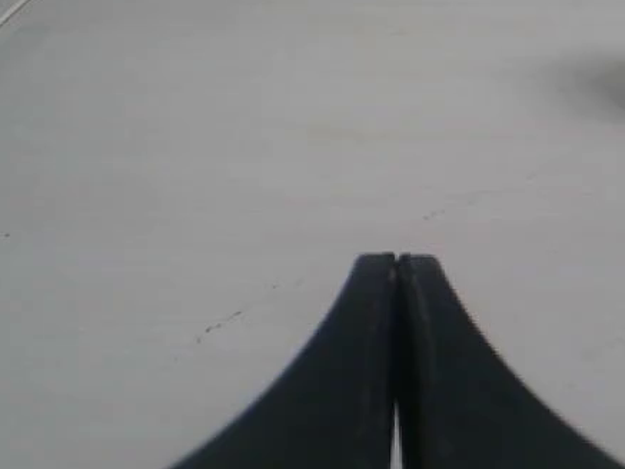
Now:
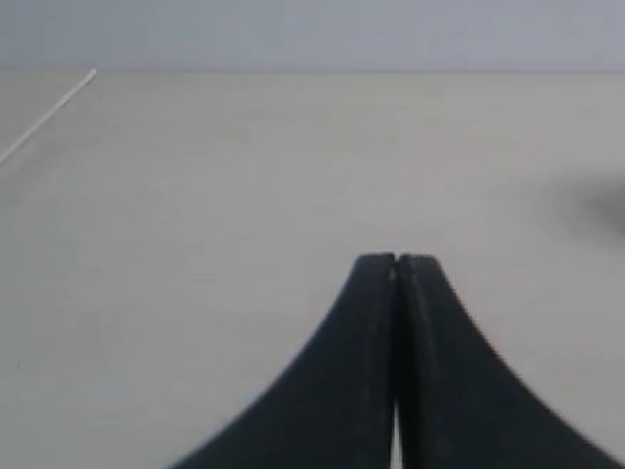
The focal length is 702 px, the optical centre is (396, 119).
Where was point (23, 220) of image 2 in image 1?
[11, 103]
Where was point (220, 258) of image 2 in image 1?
[216, 138]
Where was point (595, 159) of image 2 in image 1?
[595, 39]
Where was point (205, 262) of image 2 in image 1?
[200, 142]
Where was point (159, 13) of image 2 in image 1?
out of view
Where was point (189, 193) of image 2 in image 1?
[180, 76]
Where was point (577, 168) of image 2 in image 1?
[576, 48]
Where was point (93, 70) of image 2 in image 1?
out of view
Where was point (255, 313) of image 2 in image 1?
[254, 190]
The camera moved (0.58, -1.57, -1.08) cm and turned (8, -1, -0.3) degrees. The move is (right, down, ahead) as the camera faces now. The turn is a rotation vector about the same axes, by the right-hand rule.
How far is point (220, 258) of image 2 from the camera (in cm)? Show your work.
Same point in image 1: (216, 138)
Lens distortion: small
Without the rotation = (216, 138) rotated by (-8, 1, 0.3) degrees = (226, 236)
Parallax in y = 236 - 258 = -22 px
Pixels from centre = 236 - 119 = 117 px
Depth = (focal length * move down - pixels from centre * move ahead) / parallax = (702 * (-1.57) - 117 * (-1.08)) / (-22) = (-1102.14 - (-126.36)) / (-22) = -975.78 / (-22) = 44.4 cm
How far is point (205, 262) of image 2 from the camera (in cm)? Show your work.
Same point in image 1: (200, 142)
Lens distortion: small
Without the rotation = (200, 142) rotated by (-8, 1, 0.3) degrees = (210, 240)
Parallax in y = 240 - 262 = -22 px
Pixels from centre = 240 - 119 = 121 px
Depth = (focal length * move down - pixels from centre * move ahead) / parallax = (702 * (-1.57) - 121 * (-1.08)) / (-22) = (-1102.14 - (-130.68)) / (-22) = -971.46 / (-22) = 44.2 cm
